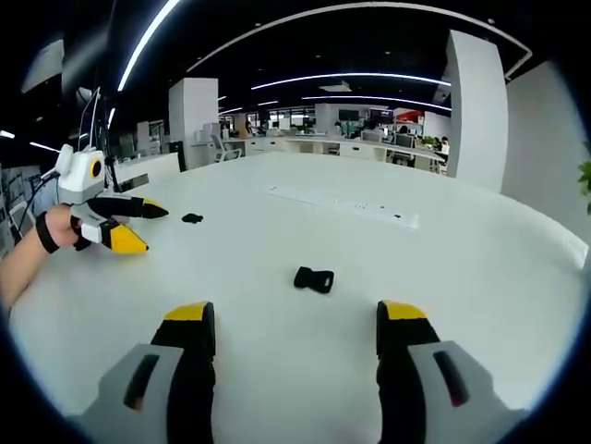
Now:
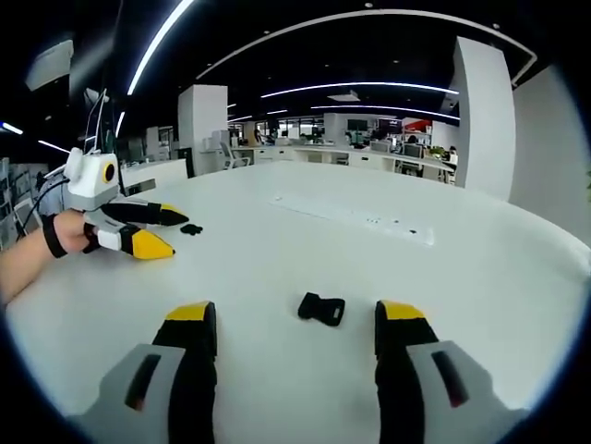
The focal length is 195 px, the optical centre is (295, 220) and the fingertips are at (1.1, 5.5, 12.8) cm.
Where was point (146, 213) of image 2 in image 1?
[128, 207]
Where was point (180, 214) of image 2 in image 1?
[160, 207]
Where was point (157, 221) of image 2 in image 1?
[139, 214]
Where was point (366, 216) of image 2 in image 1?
[354, 203]
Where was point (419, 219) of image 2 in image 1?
[408, 207]
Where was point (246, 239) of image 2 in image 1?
[238, 228]
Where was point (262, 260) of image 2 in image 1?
[253, 248]
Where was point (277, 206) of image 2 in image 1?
[271, 195]
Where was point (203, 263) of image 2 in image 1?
[199, 253]
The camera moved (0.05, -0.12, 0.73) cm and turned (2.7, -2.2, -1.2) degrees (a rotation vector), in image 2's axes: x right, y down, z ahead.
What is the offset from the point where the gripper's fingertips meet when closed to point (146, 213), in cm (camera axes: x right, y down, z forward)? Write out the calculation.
Match in image 1: (128, 207)
Lens distortion: too large to triangulate
Depth ≈ 22.3 cm
Right of the camera ≈ -21.8 cm
Down from the camera ≈ -1.1 cm
Offset = (right, down, depth) - fingertips = (-21.8, -1.1, 22.3) - (1.1, 5.5, 12.8) = (-22.9, -6.6, 9.5) cm
Would closing now pinch that exact spot? no
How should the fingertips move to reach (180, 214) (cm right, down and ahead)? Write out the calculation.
Match in image 1: (160, 207)
Lens distortion: too large to triangulate
Depth ≈ 25.6 cm
Right of the camera ≈ -17.3 cm
Down from the camera ≈ -1.0 cm
Offset = (right, down, depth) - fingertips = (-17.3, -1.0, 25.6) - (1.1, 5.5, 12.8) = (-18.4, -6.5, 12.8) cm
Would closing now pinch that exact spot? no
